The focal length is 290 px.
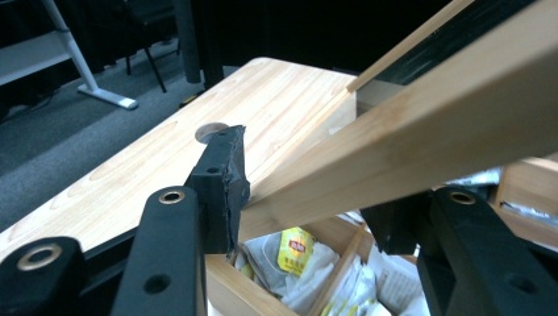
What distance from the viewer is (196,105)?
458mm

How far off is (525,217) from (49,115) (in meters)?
2.135

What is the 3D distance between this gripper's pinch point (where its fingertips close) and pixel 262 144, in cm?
27.1

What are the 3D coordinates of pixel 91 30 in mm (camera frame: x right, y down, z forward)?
(-1268, -861, 1912)

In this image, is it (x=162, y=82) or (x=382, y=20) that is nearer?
(x=382, y=20)

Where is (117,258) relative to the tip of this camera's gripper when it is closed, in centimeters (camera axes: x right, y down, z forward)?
(-5.0, 2.3, -4.2)

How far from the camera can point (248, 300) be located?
0.522ft

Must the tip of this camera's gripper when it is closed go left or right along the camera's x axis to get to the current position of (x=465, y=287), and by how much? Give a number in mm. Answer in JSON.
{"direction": "right", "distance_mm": 28}

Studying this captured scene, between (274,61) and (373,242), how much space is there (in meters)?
0.461

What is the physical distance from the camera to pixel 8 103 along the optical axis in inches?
66.12

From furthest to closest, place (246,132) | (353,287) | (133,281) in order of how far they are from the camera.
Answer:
(246,132), (353,287), (133,281)

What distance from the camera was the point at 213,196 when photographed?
82mm

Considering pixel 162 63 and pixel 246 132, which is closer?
pixel 246 132

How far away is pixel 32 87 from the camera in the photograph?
175.3 cm

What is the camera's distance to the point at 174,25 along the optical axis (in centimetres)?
229.0

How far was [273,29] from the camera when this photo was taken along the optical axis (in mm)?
1335

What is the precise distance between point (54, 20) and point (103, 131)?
652mm

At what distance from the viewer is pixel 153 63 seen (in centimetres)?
174.9

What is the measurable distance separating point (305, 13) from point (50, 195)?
52.52 inches

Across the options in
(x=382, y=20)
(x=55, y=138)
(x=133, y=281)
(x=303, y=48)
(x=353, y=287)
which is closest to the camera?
(x=133, y=281)

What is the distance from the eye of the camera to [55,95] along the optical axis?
183.7 cm

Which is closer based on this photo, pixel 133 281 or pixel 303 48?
pixel 133 281

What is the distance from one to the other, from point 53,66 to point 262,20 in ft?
4.799

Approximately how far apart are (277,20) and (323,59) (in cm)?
27.7

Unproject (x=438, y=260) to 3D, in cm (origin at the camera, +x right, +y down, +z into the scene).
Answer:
(4.2, 2.7, 7.5)

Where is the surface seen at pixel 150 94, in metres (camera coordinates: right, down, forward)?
(-0.813, -0.406, 1.801)

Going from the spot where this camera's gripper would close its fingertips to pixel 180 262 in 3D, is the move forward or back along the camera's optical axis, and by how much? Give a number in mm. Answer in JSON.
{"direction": "back", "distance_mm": 57}
